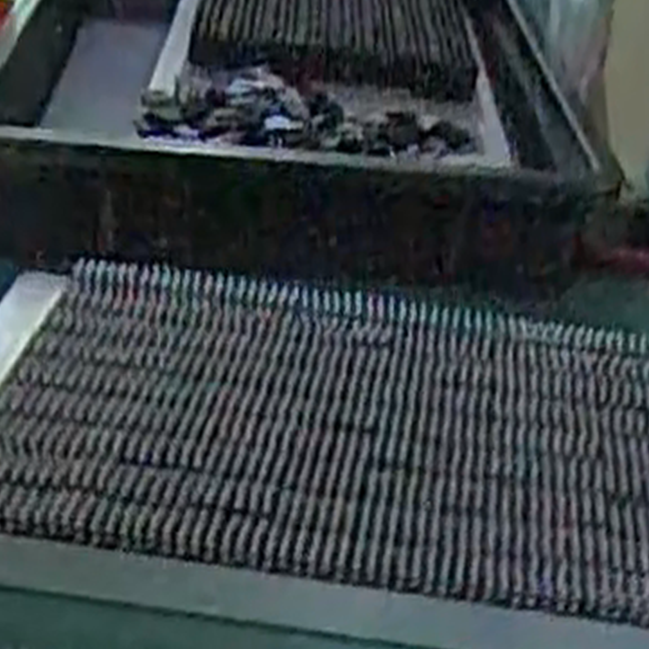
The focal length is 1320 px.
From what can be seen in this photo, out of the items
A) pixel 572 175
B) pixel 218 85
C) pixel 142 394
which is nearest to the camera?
pixel 142 394

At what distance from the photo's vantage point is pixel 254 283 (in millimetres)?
680

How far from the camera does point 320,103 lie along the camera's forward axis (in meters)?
0.909

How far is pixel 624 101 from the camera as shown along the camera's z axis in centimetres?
114.1

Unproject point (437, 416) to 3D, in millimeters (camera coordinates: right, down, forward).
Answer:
(51, 41, 592)

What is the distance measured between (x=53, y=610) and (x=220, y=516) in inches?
3.01

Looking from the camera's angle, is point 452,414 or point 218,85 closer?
point 452,414

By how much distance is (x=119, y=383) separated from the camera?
58.0 cm

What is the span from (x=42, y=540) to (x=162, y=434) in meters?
0.081

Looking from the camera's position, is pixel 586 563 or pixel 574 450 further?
pixel 574 450

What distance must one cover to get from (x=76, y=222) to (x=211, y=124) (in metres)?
0.152

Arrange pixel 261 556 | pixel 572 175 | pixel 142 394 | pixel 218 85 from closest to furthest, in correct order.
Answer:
pixel 261 556
pixel 142 394
pixel 572 175
pixel 218 85

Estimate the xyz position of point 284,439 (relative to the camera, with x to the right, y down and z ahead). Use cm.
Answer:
(-1.7, 4.9, 55.9)

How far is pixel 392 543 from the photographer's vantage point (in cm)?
50.8

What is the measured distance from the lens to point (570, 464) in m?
0.568

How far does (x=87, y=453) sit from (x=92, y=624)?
0.069 metres

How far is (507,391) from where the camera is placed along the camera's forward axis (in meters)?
0.617

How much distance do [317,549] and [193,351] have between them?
14.7 centimetres

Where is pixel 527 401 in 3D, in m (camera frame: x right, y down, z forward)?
(0.095, 0.036, 0.613)

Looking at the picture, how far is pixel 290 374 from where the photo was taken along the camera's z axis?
1.991 feet

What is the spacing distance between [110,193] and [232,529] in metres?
0.341

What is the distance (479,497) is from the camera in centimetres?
54.1
